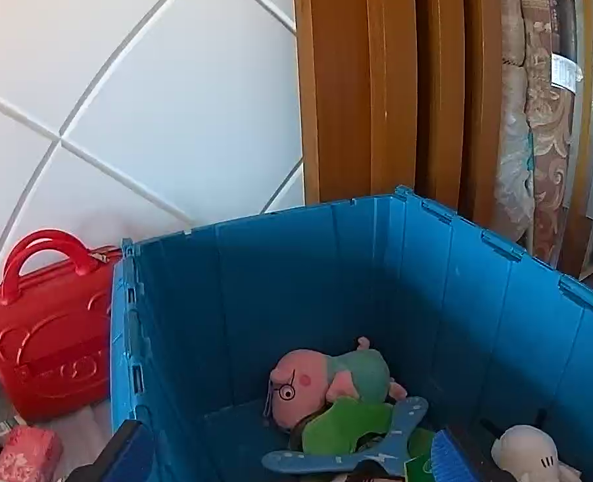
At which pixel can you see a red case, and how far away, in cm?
[47,327], 50.4 cm

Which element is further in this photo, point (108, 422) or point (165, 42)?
point (165, 42)

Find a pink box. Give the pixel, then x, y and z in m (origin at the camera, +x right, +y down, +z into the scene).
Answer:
(27, 458), at (-0.389, 0.291, 0.421)

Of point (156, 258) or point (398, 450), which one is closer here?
point (398, 450)

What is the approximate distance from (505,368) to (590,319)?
13.0cm

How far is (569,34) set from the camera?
2.722 feet

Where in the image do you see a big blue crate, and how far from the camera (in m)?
(488, 300), 0.420 m

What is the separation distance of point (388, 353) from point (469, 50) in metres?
0.665

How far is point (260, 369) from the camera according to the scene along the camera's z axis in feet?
1.912

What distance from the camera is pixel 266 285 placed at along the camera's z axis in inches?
21.55

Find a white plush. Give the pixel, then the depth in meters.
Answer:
(540, 465), 0.261 meters

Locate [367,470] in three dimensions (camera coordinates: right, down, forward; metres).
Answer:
(0.079, 0.246, 0.384)

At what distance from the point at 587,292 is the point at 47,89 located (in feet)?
2.537

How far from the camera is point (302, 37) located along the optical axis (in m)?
0.648

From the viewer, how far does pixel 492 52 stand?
76.1 cm

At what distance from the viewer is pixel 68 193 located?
61.8cm

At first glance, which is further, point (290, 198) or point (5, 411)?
point (290, 198)

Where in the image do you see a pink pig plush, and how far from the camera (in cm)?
(330, 379), 53.9 cm

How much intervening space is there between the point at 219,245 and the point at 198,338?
0.135 m

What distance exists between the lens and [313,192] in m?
0.751

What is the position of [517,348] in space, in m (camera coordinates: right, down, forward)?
(0.239, 0.106, 0.379)

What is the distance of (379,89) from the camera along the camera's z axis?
692 millimetres
